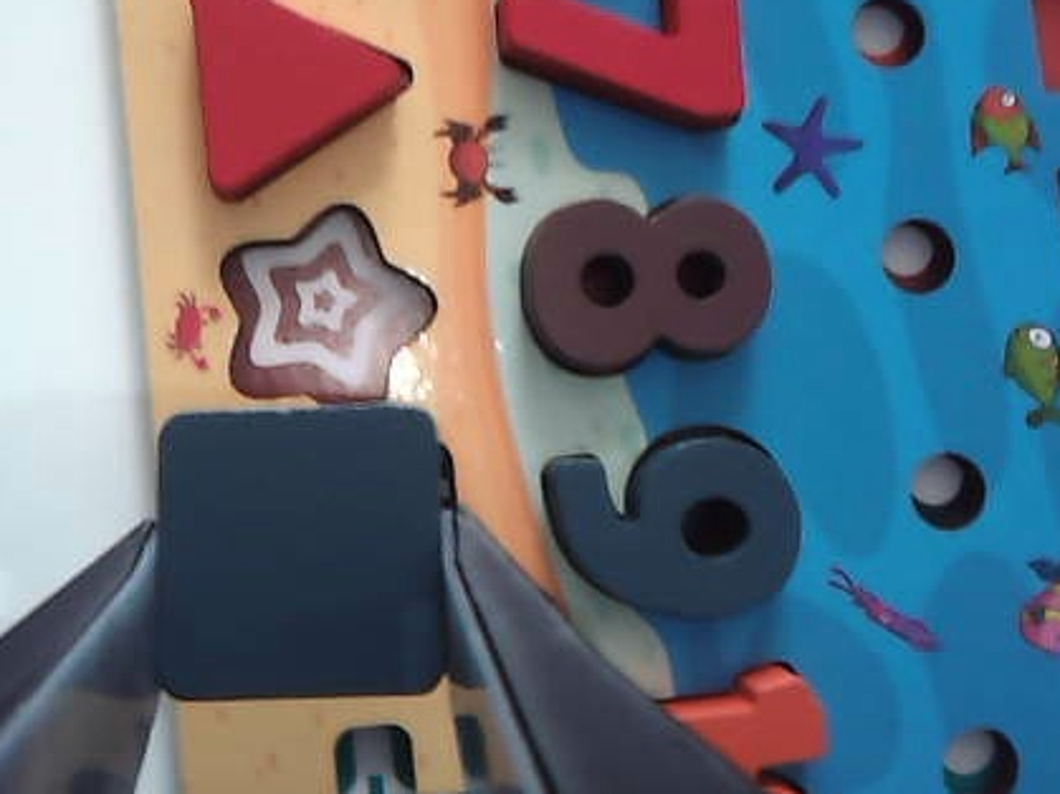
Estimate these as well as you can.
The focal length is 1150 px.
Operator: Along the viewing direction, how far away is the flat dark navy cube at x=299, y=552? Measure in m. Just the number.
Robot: 0.112
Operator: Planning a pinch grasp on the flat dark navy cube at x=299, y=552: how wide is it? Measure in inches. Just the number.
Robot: 1.1
